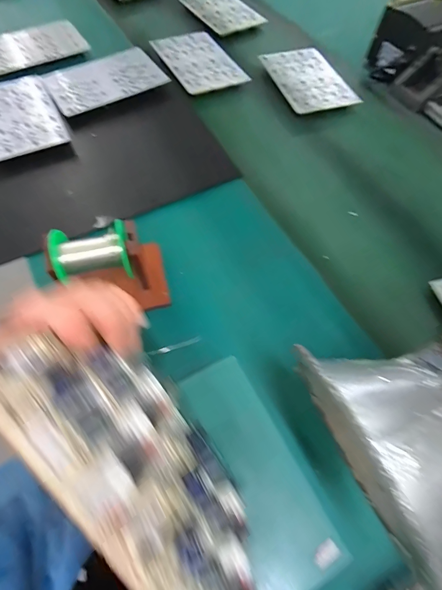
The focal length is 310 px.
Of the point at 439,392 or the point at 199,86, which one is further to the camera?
the point at 199,86

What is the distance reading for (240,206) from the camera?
1.668 feet

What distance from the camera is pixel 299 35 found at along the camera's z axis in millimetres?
739

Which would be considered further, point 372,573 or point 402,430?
point 372,573

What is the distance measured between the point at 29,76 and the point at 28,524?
0.73 metres

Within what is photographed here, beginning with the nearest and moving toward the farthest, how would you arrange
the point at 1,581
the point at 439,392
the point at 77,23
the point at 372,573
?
the point at 439,392, the point at 1,581, the point at 372,573, the point at 77,23

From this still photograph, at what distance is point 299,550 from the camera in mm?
288

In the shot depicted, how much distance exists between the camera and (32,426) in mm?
125

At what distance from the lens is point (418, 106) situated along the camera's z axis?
59.2 centimetres

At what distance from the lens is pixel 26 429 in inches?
4.87

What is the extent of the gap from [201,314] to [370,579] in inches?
13.66

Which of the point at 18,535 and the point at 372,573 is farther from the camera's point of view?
the point at 18,535

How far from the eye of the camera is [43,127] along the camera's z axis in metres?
0.52

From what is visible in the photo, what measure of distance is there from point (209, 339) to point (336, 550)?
0.902 feet

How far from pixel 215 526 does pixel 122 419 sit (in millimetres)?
99

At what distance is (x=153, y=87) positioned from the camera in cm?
59.0

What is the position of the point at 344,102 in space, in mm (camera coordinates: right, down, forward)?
(240, -375, 598)

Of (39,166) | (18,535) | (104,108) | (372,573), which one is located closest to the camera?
(372,573)

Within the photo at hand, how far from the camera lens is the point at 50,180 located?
503 millimetres

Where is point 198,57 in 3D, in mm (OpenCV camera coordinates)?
(-48, -506, 655)

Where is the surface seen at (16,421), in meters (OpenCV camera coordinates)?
(-0.081, 0.050, 0.122)

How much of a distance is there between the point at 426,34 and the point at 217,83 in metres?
0.41

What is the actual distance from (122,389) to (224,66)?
708mm
